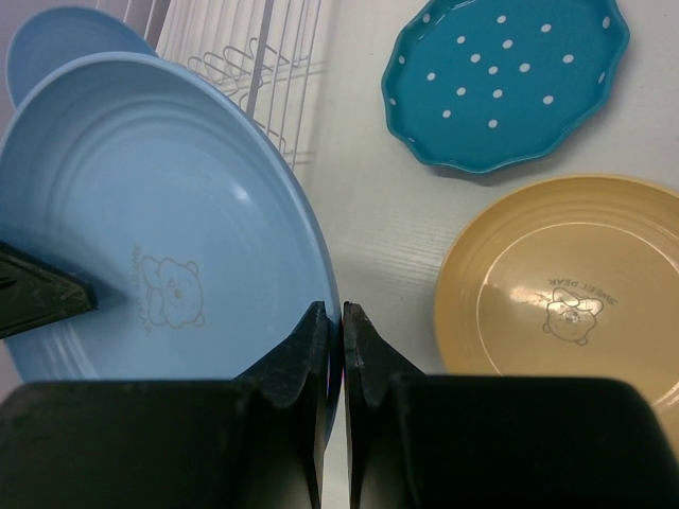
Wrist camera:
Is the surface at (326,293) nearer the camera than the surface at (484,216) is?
Yes
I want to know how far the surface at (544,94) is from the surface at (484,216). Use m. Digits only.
0.11
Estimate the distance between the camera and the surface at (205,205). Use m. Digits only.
0.18
